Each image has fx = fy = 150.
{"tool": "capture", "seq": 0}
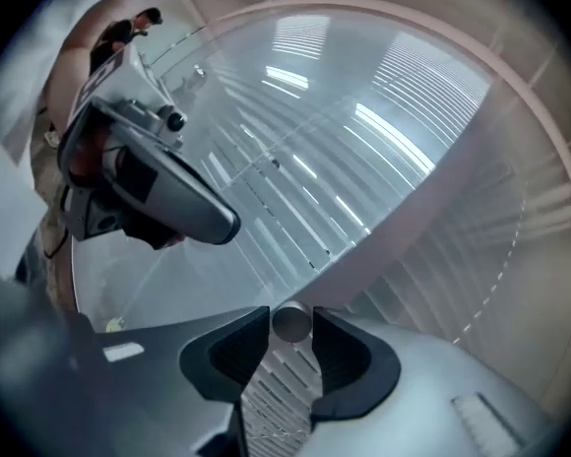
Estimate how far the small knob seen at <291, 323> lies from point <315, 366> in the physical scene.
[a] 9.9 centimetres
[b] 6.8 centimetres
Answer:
[a]
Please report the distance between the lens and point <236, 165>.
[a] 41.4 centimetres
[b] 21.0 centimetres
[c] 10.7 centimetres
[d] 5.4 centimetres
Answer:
[b]
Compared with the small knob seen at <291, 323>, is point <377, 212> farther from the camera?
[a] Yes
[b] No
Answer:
[a]
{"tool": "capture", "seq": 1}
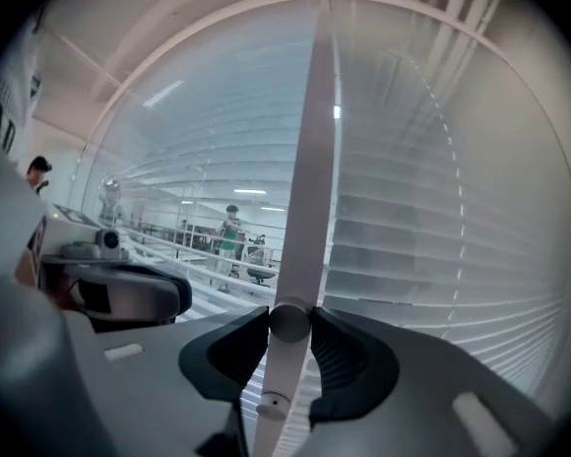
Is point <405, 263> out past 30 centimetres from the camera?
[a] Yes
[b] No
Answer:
[b]
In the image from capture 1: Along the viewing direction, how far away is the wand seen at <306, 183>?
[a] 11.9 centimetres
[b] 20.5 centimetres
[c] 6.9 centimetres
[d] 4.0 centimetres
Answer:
[a]
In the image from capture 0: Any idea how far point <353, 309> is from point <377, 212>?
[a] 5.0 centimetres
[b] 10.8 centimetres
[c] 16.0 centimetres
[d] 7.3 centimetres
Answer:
[b]
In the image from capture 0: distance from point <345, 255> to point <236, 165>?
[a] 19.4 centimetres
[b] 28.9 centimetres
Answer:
[a]
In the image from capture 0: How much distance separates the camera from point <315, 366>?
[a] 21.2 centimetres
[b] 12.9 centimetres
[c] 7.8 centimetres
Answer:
[b]
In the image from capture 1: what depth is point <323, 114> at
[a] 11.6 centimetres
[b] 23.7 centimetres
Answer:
[a]
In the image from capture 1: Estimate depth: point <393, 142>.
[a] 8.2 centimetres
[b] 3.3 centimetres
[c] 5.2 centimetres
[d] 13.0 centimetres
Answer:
[d]
